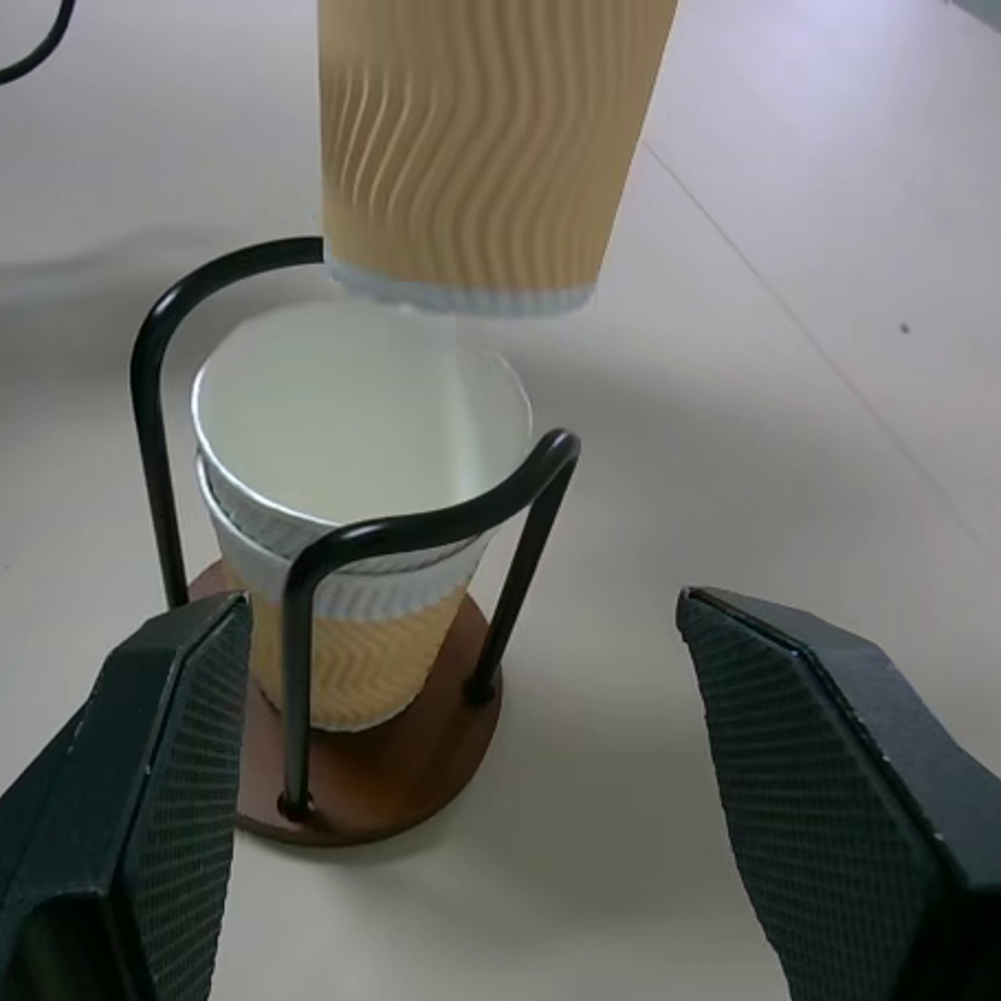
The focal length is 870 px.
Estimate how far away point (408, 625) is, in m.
0.192
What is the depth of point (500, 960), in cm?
22.2
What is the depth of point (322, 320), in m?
0.194
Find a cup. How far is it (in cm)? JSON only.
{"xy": [480, 119], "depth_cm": 13.7}
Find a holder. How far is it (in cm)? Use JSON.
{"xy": [392, 775], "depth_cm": 23.8}
